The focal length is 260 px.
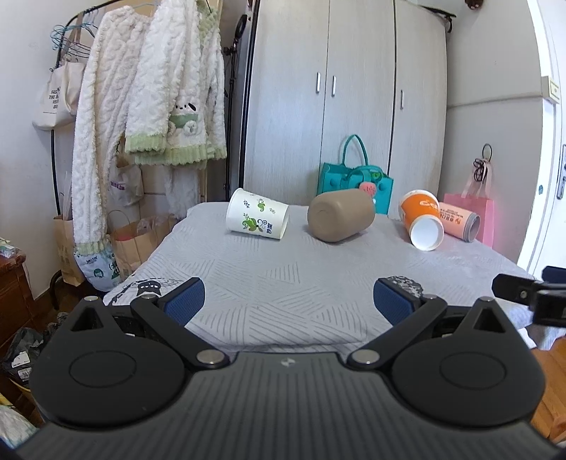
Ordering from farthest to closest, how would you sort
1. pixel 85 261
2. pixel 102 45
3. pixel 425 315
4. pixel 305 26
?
pixel 305 26 → pixel 85 261 → pixel 102 45 → pixel 425 315

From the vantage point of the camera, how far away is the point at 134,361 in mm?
50

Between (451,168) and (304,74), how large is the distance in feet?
2.887

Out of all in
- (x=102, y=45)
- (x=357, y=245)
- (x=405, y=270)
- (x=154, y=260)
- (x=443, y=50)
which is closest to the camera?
(x=154, y=260)

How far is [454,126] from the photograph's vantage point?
111.9 centimetres

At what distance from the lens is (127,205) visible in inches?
46.20

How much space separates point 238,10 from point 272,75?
55.1cm

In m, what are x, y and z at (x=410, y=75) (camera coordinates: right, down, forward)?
(0.614, -0.709, 1.057)

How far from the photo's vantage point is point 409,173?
1.203 metres

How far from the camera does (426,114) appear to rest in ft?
3.693

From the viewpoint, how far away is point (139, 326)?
79 mm

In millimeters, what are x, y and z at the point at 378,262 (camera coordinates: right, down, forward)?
(123, 57, 334)

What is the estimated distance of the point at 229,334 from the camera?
182mm

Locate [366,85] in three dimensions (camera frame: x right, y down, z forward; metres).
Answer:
(0.369, -0.612, 1.054)

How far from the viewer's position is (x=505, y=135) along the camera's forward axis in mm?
755

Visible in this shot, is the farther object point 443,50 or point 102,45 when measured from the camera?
point 443,50

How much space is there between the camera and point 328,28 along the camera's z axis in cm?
95.3

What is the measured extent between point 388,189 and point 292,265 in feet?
2.655

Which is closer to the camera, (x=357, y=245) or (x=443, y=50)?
(x=357, y=245)

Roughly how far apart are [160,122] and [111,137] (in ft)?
0.979

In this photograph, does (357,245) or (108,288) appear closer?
(357,245)

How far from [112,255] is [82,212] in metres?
0.295

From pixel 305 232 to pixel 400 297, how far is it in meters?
0.316
